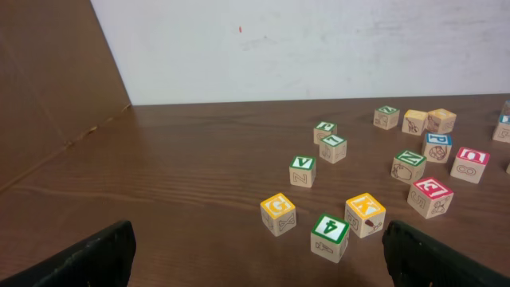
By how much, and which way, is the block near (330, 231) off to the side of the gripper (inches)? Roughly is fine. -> 3 inches to the right
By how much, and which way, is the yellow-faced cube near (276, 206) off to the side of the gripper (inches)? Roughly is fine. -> 1 inch to the right
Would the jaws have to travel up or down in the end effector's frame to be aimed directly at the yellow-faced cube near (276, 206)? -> down
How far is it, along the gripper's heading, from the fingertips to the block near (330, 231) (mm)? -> approx. 119 millimetres
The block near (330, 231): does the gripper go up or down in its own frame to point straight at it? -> down
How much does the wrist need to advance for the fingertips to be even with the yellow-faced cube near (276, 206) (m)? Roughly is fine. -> approx. 0.16 metres
